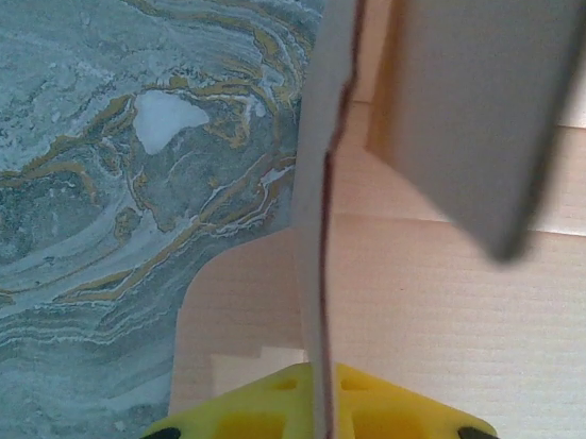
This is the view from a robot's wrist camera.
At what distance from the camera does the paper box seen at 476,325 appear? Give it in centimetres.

Around 13.3 centimetres.

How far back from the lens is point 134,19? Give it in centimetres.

Around 13.1 centimetres.

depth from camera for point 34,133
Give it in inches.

Around 4.8 inches.

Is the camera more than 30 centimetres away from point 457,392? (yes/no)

No.

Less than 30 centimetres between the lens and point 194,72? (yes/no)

Yes.

